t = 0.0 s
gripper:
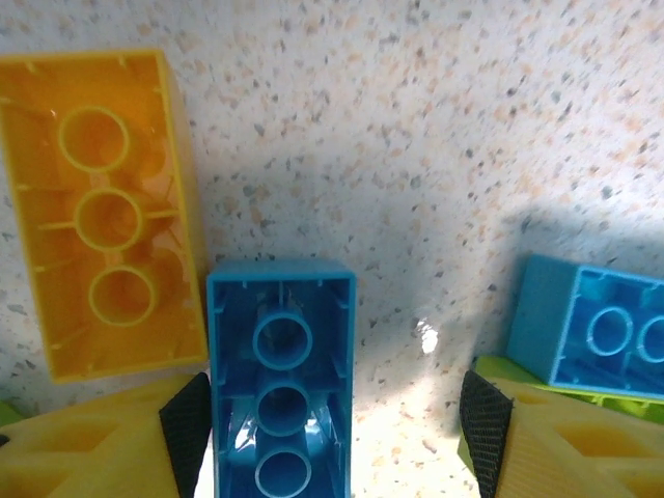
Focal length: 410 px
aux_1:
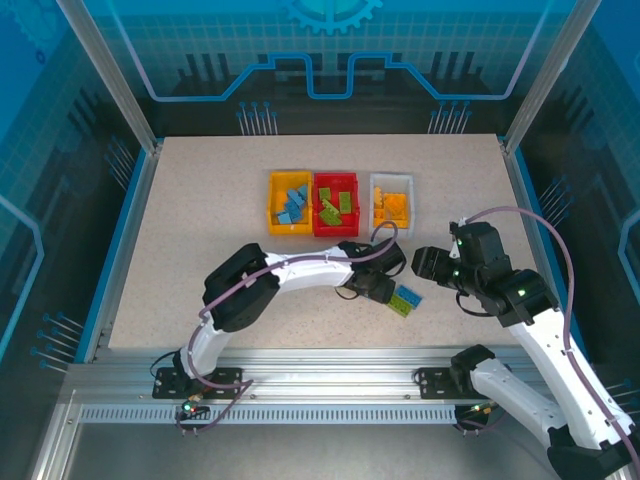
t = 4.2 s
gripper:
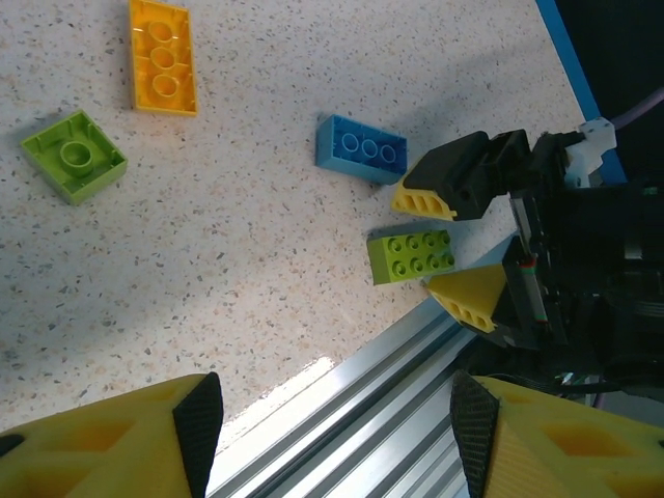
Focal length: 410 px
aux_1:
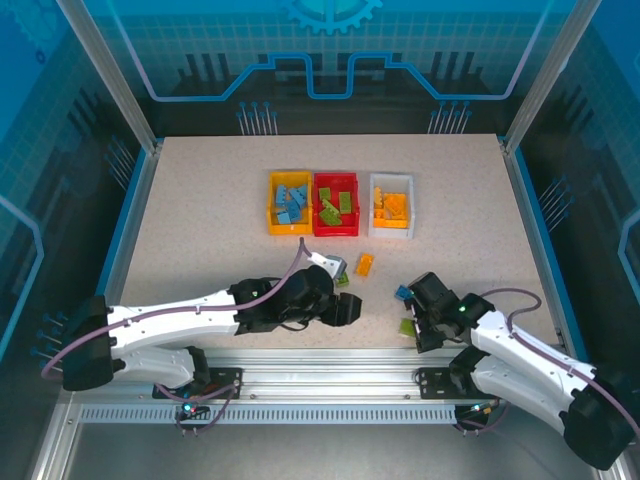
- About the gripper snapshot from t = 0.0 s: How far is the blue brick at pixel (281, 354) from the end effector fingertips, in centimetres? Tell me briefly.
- Around 1.6 cm, I'd say.
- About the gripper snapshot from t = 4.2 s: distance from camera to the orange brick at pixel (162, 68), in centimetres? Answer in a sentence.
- Its depth is about 21.9 cm.
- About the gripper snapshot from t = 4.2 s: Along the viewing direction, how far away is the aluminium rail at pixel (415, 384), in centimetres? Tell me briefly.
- About 29.5 cm.
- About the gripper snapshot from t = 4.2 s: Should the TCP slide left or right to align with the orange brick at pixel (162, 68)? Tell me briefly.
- From what I can see, left.
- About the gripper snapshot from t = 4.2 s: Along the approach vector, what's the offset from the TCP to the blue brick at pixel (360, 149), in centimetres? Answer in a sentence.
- The blue brick at pixel (360, 149) is 21.1 cm ahead.
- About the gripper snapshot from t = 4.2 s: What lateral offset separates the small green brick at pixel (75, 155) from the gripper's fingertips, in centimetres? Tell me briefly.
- About 12.7 cm left, I think.
